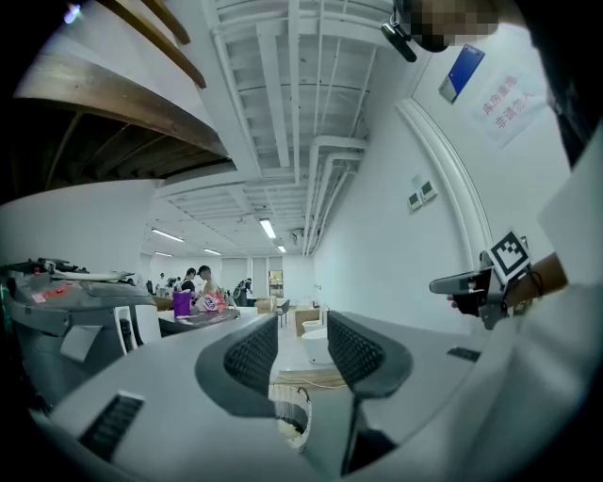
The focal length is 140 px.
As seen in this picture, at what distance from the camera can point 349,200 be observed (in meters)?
1.745

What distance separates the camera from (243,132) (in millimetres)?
1019

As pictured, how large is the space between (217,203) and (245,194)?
717 millimetres

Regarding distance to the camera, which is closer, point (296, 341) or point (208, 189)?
point (208, 189)

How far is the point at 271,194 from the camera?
234.9 centimetres

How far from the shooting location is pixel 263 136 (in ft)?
4.304

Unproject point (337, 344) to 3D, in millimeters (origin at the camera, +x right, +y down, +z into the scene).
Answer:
(27, 76, 91)

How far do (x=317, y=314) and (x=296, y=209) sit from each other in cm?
245.6

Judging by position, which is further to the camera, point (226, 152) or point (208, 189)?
point (208, 189)

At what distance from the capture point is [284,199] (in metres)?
2.540

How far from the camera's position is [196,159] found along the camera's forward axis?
1213 millimetres

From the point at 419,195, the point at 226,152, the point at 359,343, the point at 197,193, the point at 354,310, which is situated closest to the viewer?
the point at 359,343

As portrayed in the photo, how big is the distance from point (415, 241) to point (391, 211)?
0.307 metres

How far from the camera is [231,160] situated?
151.1 centimetres

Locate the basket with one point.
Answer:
[291, 414]

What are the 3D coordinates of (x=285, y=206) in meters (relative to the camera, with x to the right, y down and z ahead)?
(-0.303, -0.725, 2.810)

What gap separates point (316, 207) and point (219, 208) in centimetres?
201.7

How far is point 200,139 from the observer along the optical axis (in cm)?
76.4
